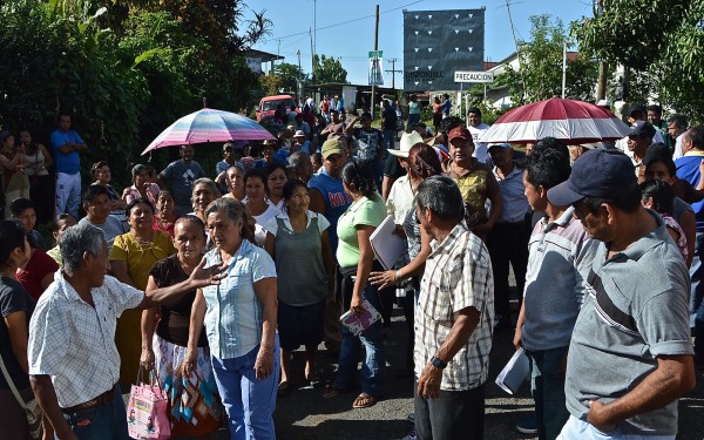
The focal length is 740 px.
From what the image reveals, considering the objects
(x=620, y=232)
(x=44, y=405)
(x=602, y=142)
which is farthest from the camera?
(x=602, y=142)

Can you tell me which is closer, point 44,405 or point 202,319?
point 44,405

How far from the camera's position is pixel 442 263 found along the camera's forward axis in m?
3.61

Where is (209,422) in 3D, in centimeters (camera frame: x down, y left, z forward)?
(130, 92, 473)

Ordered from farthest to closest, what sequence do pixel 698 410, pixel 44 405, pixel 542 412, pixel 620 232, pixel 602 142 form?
pixel 602 142 → pixel 698 410 → pixel 542 412 → pixel 44 405 → pixel 620 232

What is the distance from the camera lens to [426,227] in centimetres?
378

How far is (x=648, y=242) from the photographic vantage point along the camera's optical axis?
2.52m

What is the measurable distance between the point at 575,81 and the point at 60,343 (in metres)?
19.6

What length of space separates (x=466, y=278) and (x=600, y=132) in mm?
3736

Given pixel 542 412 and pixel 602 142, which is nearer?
pixel 542 412

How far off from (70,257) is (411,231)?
2.44 metres

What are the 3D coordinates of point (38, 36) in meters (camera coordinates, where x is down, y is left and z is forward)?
(-2.85, 4.89, 11.48)

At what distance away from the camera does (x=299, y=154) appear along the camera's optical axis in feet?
28.5

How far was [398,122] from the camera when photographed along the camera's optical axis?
2533 centimetres

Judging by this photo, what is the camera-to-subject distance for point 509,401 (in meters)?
5.65

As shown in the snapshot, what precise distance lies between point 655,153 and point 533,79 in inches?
675

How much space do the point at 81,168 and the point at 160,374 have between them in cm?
814

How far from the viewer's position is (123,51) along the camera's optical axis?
1462 cm

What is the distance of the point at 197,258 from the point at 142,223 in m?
0.94

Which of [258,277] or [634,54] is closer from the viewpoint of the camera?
[258,277]

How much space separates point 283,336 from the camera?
603 centimetres

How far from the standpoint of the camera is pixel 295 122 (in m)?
21.9

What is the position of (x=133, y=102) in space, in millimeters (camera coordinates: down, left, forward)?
(-2127, 3967, 13344)
